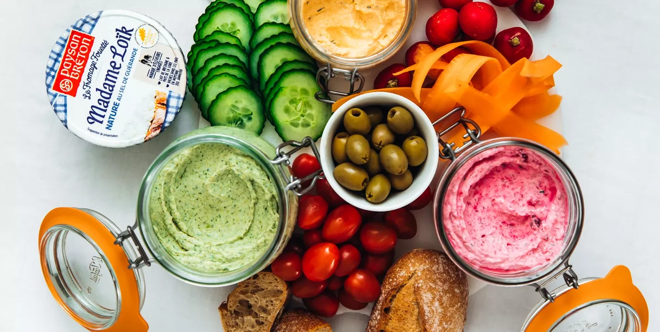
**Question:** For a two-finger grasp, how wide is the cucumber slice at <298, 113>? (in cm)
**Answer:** Close to 4.3 centimeters.

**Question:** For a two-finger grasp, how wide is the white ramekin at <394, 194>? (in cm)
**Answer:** Close to 7.6 centimeters.

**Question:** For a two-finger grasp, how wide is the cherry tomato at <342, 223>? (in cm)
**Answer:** Close to 2.4 centimeters.

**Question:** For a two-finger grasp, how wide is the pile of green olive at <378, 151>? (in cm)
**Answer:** Close to 6.3 centimeters.

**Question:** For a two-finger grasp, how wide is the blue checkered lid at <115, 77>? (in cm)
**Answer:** Close to 9.9 centimeters.

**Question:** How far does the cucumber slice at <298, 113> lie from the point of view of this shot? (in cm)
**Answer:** Its depth is about 42.7 centimeters.

